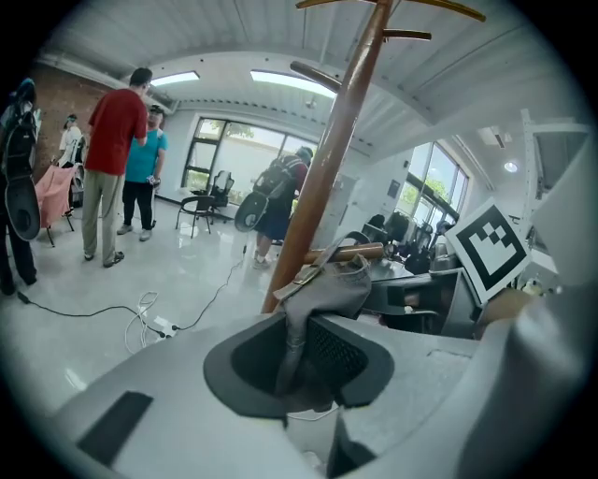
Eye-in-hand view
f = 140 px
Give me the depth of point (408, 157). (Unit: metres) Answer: 2.94 m
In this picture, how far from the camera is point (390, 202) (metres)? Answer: 3.28 m
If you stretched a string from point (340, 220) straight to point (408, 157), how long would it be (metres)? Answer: 2.73 m
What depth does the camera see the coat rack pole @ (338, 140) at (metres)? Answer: 0.12 m
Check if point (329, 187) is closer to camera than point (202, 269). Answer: yes
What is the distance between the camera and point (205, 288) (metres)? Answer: 1.24 m
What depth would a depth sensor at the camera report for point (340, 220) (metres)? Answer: 3.11 m
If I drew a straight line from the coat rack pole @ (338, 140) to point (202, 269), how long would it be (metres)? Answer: 1.83 m
